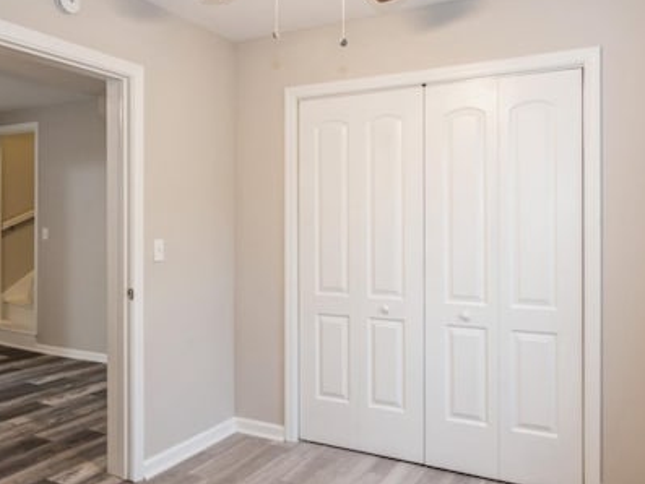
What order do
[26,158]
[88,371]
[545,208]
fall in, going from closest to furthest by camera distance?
1. [545,208]
2. [88,371]
3. [26,158]

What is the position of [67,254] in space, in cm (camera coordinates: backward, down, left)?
(-532, 12, 252)

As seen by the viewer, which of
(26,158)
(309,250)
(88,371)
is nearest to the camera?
(309,250)

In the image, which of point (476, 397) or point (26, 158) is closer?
point (476, 397)

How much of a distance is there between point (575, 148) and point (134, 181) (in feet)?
7.17

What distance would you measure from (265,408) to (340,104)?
6.32 feet

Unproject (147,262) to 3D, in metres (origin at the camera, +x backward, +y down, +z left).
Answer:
(-2.84, 0.11, 0.92)

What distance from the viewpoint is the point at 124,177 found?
274 cm

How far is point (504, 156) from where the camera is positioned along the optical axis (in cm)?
270

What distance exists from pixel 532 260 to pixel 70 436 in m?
2.93

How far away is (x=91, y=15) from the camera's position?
2520 mm

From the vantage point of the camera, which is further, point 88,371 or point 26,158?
point 26,158

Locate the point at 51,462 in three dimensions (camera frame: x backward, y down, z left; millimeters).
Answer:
(-3002, 1219, 1504)

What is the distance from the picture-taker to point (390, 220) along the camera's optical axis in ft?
9.89

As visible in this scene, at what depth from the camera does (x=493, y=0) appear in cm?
272

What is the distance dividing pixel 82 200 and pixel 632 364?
15.6 feet

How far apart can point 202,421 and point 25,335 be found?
11.3ft

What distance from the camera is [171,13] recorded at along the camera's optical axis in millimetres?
2964

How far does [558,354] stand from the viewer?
8.60 ft

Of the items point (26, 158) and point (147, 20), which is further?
point (26, 158)

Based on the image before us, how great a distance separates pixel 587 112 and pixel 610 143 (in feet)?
0.59

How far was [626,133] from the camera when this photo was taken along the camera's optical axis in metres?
2.45

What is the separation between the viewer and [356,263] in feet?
10.3
